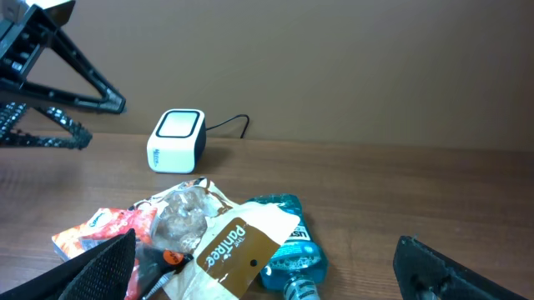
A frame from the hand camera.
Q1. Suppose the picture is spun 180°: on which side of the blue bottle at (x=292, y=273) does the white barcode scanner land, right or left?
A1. Right

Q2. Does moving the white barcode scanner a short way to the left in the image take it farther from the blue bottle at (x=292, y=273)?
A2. Yes

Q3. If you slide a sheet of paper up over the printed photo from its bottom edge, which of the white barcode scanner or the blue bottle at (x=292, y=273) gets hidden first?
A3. The blue bottle

